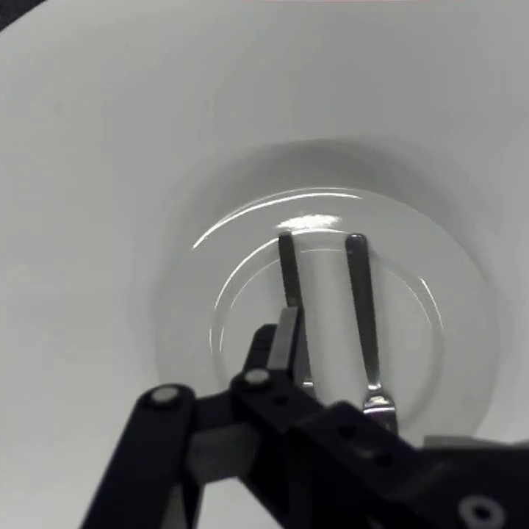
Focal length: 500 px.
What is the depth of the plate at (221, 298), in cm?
36.6
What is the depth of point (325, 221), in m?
0.360
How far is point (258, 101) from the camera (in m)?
0.354
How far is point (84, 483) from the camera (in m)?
0.431
